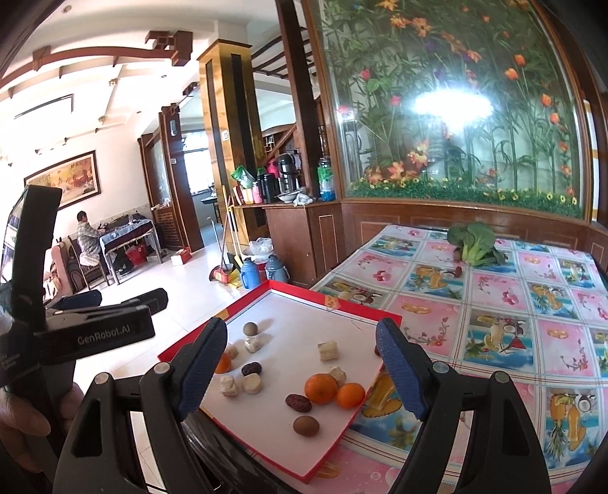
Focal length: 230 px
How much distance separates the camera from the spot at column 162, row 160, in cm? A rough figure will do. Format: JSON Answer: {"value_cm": 342}
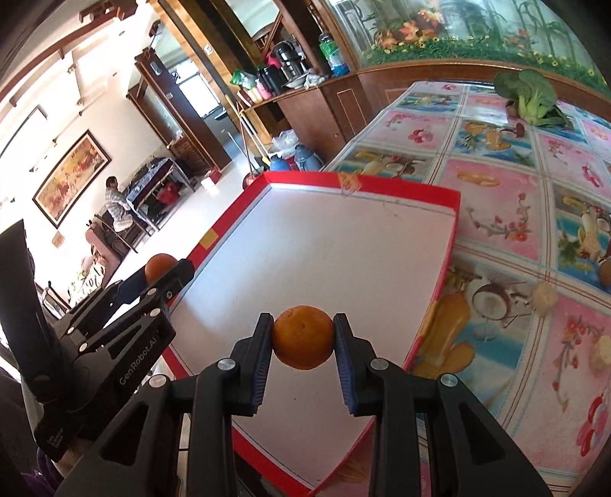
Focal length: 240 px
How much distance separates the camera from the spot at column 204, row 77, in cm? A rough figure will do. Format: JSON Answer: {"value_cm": 157}
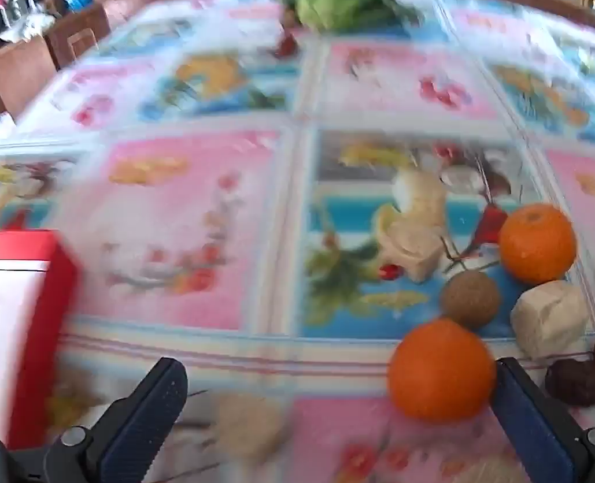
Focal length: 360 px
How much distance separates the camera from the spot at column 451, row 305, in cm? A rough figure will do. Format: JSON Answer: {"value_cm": 12}
